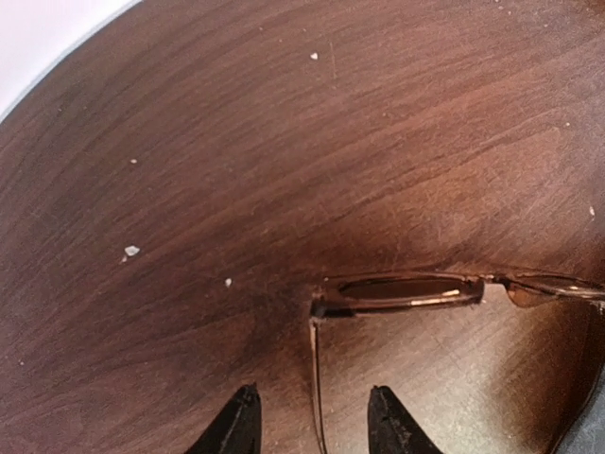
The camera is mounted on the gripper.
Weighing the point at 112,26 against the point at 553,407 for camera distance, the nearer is the point at 553,407.
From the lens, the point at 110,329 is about 139 millimeters away.
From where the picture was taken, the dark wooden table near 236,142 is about 147 millimeters away.
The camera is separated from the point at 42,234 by 149 millimeters.
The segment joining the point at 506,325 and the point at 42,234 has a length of 265 millimeters.
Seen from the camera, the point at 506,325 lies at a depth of 130 millimeters.
